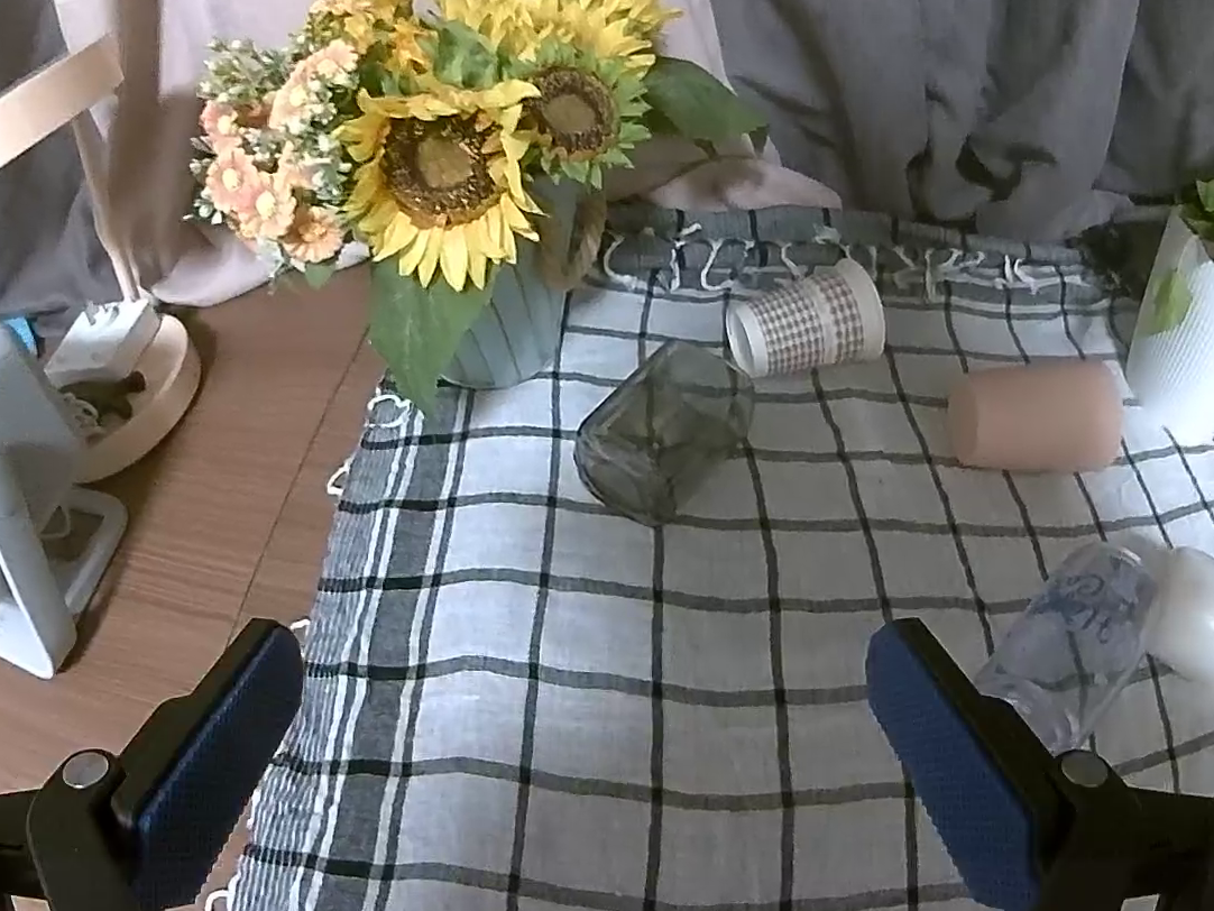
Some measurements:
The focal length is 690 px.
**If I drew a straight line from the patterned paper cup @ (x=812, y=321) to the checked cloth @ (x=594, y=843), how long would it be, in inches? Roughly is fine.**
Somewhere around 13 in.

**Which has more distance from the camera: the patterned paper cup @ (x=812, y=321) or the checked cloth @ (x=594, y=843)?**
It's the patterned paper cup.

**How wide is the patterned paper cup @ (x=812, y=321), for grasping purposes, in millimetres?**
roughly 59 mm

